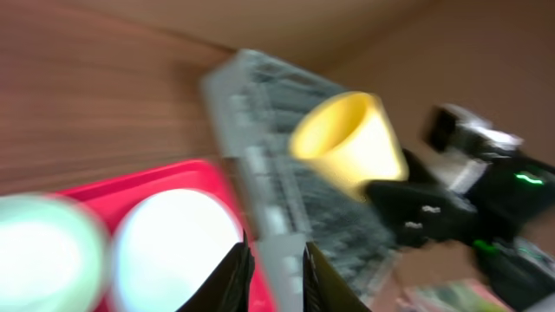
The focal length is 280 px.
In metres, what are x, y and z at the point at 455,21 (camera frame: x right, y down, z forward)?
(0.481, -0.368, 0.751)

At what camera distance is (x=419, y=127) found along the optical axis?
846 mm

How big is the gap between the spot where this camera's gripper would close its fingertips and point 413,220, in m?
0.20

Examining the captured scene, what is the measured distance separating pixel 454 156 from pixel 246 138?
0.30 metres

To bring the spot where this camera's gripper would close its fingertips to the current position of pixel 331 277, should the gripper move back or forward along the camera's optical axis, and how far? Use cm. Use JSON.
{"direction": "back", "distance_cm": 2.7}

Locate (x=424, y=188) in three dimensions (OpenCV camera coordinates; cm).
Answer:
(12.3, 2.6, 23.5)

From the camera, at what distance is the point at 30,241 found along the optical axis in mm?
255

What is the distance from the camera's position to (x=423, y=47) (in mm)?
807

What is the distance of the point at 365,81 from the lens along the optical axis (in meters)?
0.92

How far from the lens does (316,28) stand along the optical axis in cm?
68.6

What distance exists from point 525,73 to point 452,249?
0.52m

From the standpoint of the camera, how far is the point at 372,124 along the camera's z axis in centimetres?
20.5

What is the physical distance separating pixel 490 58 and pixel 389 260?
1.910 feet

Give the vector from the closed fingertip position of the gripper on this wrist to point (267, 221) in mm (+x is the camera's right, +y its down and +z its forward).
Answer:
(-16, 70, 359)

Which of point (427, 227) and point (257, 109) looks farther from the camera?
point (257, 109)

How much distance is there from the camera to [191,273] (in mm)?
361

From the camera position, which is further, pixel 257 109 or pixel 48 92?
pixel 257 109

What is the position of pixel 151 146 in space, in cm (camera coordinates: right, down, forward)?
(-17.6, -1.5, 39.0)

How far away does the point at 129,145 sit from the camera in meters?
0.37

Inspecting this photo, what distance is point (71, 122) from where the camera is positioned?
32.1 centimetres

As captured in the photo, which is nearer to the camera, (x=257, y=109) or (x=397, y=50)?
(x=257, y=109)

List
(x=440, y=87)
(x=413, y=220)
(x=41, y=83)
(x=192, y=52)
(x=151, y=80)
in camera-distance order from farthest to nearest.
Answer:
(x=440, y=87)
(x=192, y=52)
(x=151, y=80)
(x=41, y=83)
(x=413, y=220)

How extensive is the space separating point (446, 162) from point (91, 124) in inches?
15.59

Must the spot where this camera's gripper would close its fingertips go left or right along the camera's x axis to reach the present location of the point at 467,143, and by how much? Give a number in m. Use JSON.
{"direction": "right", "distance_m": 0.173}

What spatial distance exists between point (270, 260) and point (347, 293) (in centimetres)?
41.6

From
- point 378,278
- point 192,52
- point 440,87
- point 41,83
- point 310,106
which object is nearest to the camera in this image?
point 41,83

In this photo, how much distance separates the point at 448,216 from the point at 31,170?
397 millimetres
